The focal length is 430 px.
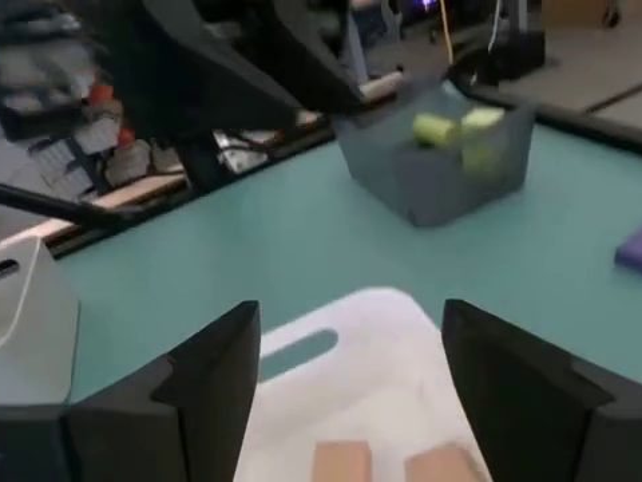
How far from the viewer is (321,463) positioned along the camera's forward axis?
0.23m

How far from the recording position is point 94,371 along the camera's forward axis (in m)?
0.36

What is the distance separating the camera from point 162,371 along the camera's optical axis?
67mm

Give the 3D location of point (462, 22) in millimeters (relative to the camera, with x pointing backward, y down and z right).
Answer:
(-3468, -1745, 1122)

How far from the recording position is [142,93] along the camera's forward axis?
0.16 metres

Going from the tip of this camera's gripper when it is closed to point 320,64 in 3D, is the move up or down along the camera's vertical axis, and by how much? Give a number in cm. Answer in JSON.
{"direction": "up", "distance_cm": 8.5}

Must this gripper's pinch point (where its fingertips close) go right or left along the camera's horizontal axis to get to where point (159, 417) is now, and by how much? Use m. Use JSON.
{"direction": "left", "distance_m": 0.027}

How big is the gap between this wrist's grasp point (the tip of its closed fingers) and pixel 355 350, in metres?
0.15

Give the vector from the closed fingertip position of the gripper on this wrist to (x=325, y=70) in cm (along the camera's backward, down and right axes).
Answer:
(-5.3, -8.3, -0.5)

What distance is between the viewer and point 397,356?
10.05 inches

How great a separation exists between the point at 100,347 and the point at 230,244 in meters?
0.16

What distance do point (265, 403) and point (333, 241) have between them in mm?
198

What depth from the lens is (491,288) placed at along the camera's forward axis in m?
0.32

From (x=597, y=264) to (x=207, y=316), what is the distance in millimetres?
307

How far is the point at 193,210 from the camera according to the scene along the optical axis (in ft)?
1.78

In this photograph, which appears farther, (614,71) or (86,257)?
(614,71)

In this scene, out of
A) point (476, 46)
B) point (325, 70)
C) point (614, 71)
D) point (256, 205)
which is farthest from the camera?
point (476, 46)

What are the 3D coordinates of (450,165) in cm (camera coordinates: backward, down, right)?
(-35.5, -6.2, 10.5)

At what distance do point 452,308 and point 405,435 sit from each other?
0.17 m

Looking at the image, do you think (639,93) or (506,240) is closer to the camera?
(506,240)

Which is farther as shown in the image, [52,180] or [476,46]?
[476,46]

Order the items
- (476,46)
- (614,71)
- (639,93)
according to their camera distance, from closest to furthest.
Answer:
1. (639,93)
2. (614,71)
3. (476,46)

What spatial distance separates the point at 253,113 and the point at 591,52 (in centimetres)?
308.6

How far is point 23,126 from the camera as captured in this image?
154mm

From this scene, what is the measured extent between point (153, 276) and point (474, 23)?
3562 millimetres

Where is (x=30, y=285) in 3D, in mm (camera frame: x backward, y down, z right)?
(-354, 38, -245)

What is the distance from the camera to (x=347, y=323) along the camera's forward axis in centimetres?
23.9
